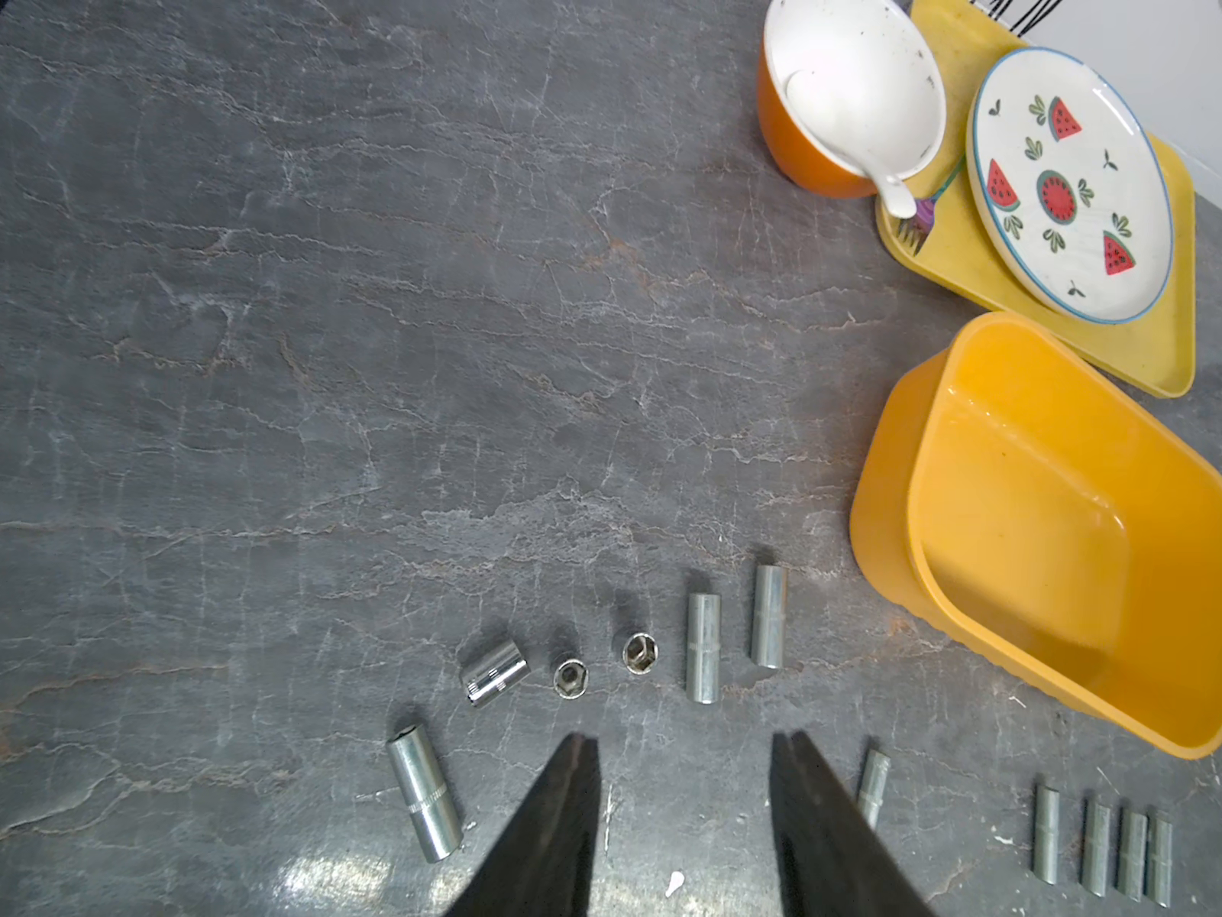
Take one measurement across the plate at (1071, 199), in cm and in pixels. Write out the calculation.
Actual size ≈ 20.6 cm
Opposite edges: (1003, 57), (1134, 319)
Apparent size = √((1134 - 1003)² + (319 - 57)²) = 293 px
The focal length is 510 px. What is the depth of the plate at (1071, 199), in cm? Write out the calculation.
Depth = focal length · actual size / apparent size = 510 · 20.6 / 293 = 35.9 cm
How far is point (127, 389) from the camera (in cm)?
20.4
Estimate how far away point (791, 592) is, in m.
0.283
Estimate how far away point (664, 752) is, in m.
0.249
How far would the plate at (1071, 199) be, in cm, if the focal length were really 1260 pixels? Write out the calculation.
Depth = focal length · actual size / apparent size = 1260 · 20.6 / 293 = 88.6 cm
